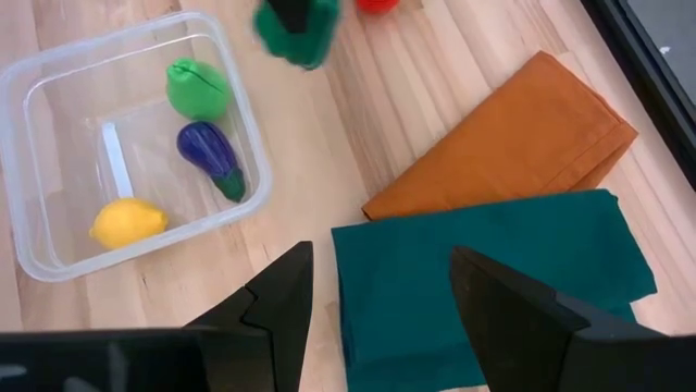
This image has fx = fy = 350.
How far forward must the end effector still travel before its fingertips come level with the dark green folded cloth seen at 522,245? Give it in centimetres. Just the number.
15.4
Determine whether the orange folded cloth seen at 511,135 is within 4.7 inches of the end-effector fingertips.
No.
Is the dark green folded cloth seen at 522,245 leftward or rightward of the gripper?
right
